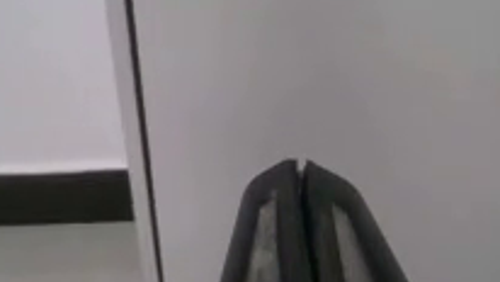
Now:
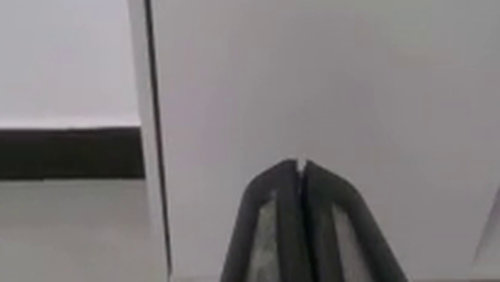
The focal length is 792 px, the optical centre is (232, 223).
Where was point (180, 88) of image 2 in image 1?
[173, 162]
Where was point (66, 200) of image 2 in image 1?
[56, 248]
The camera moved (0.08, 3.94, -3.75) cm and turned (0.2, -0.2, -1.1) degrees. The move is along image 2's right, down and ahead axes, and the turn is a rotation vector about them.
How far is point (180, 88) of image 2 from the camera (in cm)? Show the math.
In image 1: (173, 162)
Lens distortion: small
With the camera's turn undone = (173, 162) rotated by (-0.2, 0.2, 1.1) degrees = (177, 164)
Disparity in y = 164 - 88 = 76 px
Pixels from centre = 164 - 223 = -59 px
Depth = (focal length * move down - pixels from centre * move ahead) / disparity = (792 * 3.94 - (-59) * (-3.75)) / 76 = (3120.48 - 221.25) / 76 = 2899.23 / 76 = 38.1 cm
